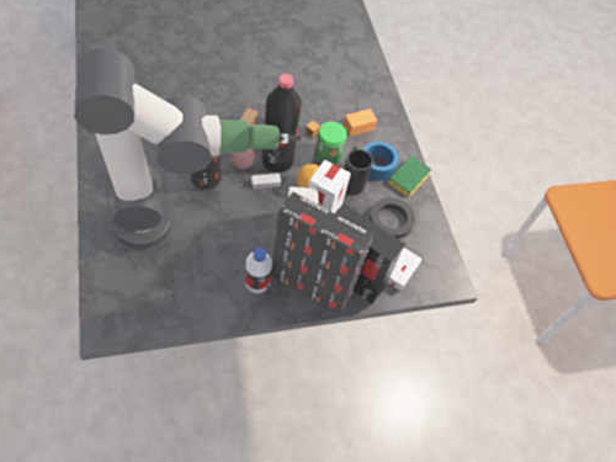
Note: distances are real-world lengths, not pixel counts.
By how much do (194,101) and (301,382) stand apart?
4.312ft

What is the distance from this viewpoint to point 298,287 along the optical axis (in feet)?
4.942

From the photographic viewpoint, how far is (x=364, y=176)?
1624mm

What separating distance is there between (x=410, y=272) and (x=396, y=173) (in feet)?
0.996

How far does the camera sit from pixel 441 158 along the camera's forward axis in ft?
9.488

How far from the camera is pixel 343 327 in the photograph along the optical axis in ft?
7.920

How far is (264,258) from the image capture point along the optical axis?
1.404 m

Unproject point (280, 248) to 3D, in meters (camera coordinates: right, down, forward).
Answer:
(-0.062, 0.038, 1.406)

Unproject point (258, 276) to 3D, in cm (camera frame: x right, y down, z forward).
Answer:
(-11.4, 10.4, 144.1)

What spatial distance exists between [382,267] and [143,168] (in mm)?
562

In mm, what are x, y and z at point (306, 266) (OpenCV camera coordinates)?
(-5, 79, 1408)

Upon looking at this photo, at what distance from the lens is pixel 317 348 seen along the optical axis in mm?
2359

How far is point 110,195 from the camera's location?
5.280 feet

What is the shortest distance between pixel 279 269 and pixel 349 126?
1.696ft

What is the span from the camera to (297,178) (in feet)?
5.404

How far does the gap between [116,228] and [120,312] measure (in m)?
0.210

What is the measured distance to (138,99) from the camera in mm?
1163
